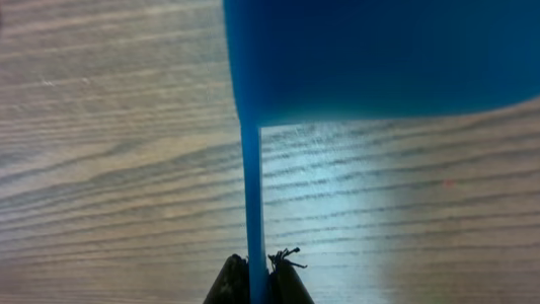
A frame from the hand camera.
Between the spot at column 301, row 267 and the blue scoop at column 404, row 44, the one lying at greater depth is the spot at column 301, row 267.
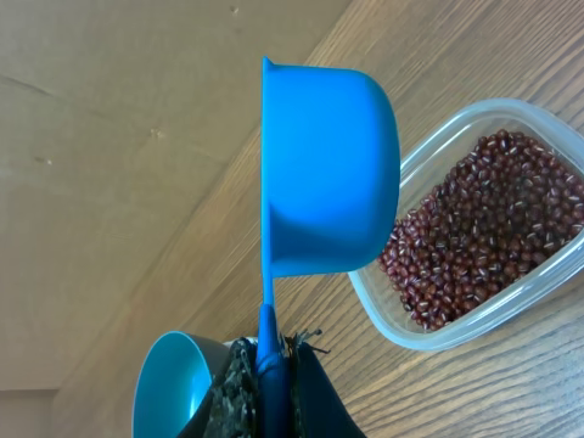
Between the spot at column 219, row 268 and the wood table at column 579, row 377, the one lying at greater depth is the spot at column 219, row 268.
